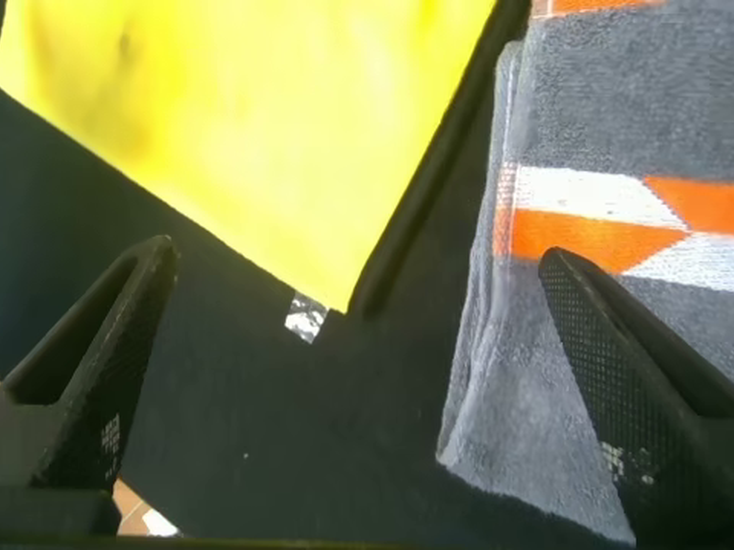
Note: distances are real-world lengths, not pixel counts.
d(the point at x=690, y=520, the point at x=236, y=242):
21.9 centimeters
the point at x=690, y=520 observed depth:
7.8 centimeters
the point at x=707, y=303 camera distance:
16.4 centimeters
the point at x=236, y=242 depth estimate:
25.6 centimeters
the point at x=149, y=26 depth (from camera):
25.9 centimeters
